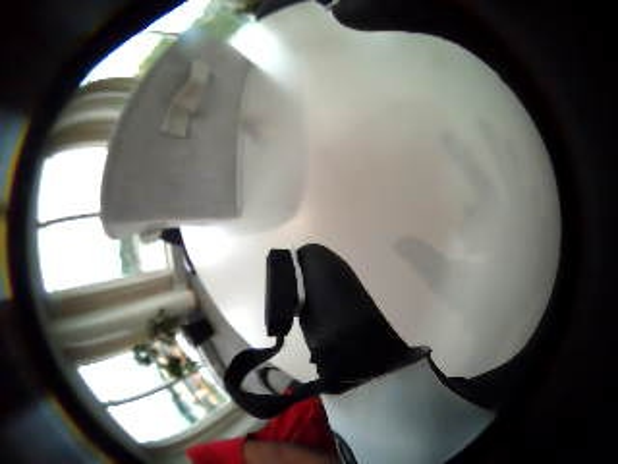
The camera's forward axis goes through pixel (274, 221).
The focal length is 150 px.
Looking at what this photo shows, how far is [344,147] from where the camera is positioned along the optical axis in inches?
5.16

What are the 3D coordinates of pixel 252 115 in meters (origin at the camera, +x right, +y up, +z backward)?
(-0.036, 0.168, -0.200)

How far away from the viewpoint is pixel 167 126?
0.126 metres

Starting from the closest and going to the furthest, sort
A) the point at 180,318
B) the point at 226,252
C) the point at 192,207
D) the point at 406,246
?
1. the point at 406,246
2. the point at 192,207
3. the point at 226,252
4. the point at 180,318

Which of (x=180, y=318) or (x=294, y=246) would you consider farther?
(x=180, y=318)

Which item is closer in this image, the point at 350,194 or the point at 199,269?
the point at 350,194

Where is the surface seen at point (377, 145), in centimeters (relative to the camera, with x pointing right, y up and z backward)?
(9.6, 7.2, -11.3)

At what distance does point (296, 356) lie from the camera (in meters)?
0.174

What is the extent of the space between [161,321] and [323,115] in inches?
99.55

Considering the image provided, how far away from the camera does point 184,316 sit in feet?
5.796

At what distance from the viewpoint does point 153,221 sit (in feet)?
0.426

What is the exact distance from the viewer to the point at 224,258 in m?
0.253

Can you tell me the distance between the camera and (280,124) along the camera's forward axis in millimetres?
172

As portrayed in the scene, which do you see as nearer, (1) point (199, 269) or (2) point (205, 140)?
(2) point (205, 140)

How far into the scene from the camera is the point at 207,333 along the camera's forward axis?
5.453 ft

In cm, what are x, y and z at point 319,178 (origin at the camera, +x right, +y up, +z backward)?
(4.7, 4.6, -14.9)

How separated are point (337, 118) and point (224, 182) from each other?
0.532 ft

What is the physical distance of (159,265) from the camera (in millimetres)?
2075

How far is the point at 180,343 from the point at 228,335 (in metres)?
1.004

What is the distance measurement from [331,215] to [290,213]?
47 mm

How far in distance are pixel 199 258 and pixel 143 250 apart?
2.540 meters

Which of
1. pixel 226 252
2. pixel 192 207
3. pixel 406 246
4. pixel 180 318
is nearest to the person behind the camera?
pixel 406 246

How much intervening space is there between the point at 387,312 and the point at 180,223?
0.887 ft
